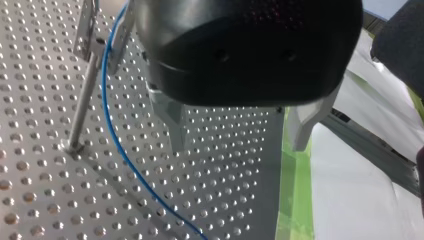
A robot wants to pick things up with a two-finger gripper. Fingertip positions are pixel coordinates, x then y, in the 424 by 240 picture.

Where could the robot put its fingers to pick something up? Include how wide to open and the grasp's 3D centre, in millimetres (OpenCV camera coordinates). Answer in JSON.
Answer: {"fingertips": [[113, 187], [143, 154]], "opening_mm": 48, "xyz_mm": [-82, 39, 290]}

